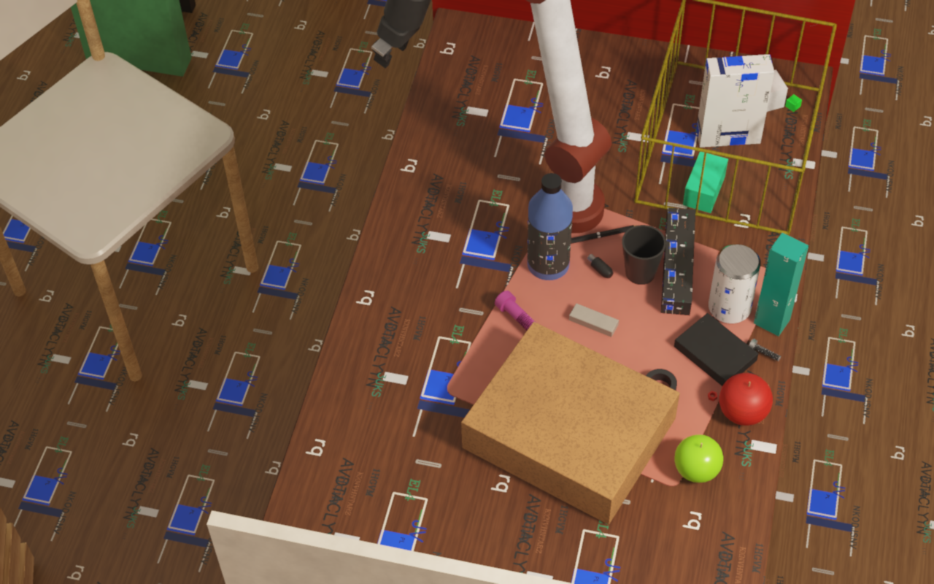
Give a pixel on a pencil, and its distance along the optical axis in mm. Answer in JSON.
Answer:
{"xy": [600, 234], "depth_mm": 2556}

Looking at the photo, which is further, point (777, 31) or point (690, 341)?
point (777, 31)

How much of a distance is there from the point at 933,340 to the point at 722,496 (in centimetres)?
146.3

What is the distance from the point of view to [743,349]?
7.896ft

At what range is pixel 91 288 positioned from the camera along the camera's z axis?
145.60 inches

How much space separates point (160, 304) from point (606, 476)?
1.72 m

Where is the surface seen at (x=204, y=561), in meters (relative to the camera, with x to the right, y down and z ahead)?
(-0.538, 0.553, 3.281)

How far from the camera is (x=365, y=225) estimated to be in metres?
2.59

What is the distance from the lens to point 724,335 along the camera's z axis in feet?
7.95

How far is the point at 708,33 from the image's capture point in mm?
2714

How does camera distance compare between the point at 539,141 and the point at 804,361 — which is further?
the point at 804,361

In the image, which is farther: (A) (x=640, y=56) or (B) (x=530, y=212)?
(A) (x=640, y=56)

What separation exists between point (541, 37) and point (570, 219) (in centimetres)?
28.8

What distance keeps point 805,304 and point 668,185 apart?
46.91 inches

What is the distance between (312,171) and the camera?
389.6 centimetres

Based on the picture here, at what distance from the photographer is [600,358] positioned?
233.9cm

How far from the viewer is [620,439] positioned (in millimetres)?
2259

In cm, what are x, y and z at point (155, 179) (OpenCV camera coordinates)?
(-63.9, -23.0, 328.6)
